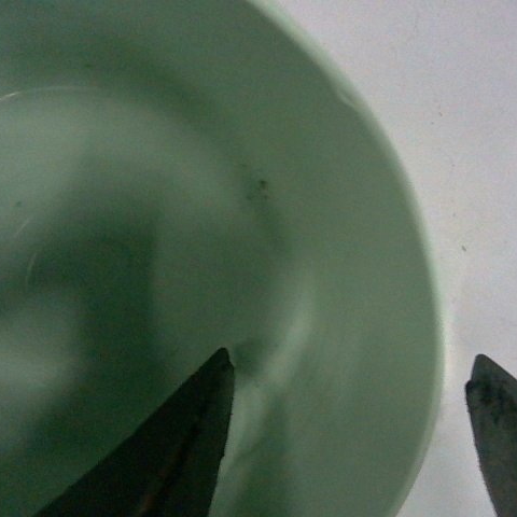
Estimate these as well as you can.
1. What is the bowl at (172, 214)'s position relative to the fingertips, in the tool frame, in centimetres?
4.3 centimetres to the left, 2.9 centimetres up and 2.0 centimetres forward in the gripper frame.
